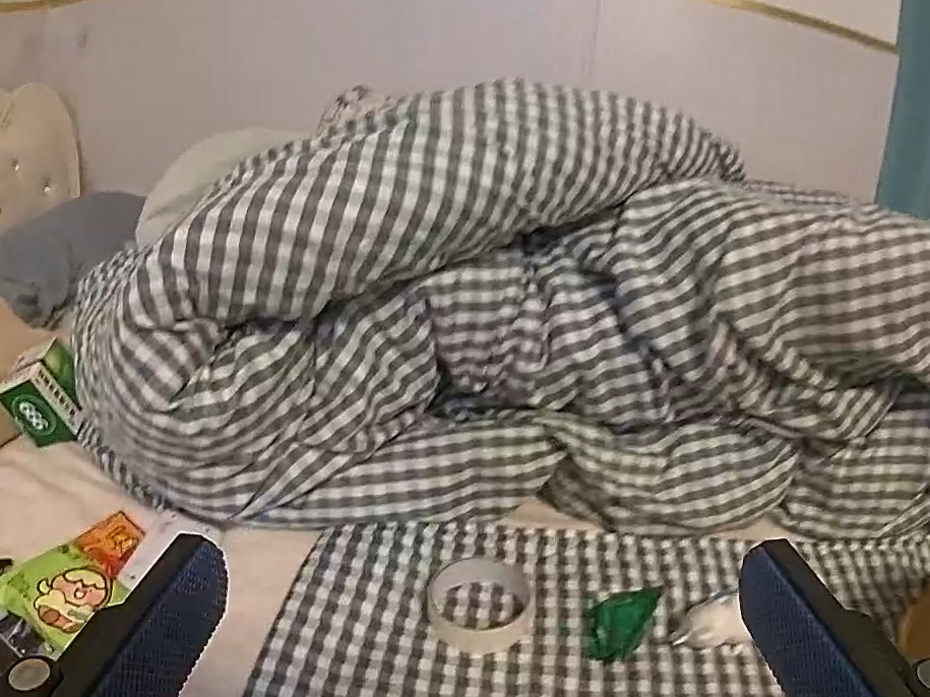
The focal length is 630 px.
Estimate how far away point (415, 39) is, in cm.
117.8
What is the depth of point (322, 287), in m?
0.432
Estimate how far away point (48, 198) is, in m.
1.172
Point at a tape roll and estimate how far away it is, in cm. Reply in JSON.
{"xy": [474, 568], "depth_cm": 50.9}
